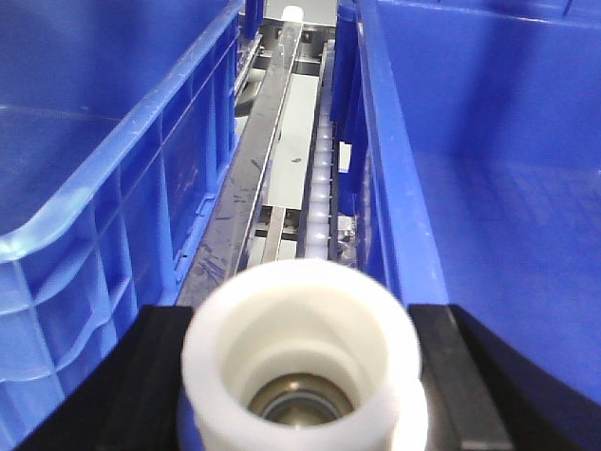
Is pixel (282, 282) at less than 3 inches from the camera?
No.
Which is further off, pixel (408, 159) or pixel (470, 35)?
Pixel (470, 35).
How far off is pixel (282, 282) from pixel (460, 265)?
13.8 inches.
